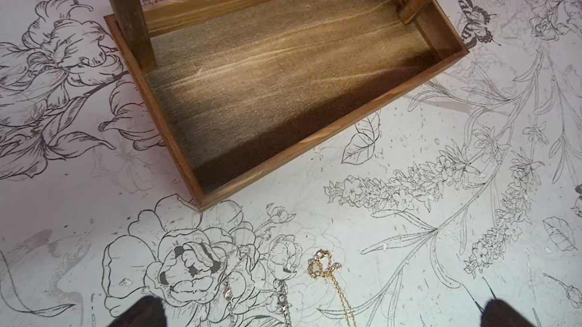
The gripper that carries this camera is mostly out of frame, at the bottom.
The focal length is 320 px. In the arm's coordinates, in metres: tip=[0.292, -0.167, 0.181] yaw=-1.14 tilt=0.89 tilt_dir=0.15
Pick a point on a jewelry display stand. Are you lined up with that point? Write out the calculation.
Jewelry display stand: pixel (257, 73)
Where the gripper would land, going straight down: (252, 286)
Error right in the image ≈ -0.009 m
Error up in the image ≈ 0.167 m
Image right, in the arm's axes = (cos(yaw), sin(yaw)) = (cos(-1.14), sin(-1.14)) = (0.418, -0.909)
Image up, in the arm's axes = (-sin(yaw), cos(yaw)) = (0.909, 0.418)
Move = error right × image right + error up × image up = -0.009 × (0.418, -0.909) + 0.167 × (0.909, 0.418) = (0.148, 0.078) m
New position = tip + move = (0.292, -0.167) + (0.148, 0.078) = (0.440, -0.089) m
Length of the move = √(0.148² + 0.078²) = 0.167 m
Lined up (within 0.02 m)? 0.167 ≥ 0.02, so no
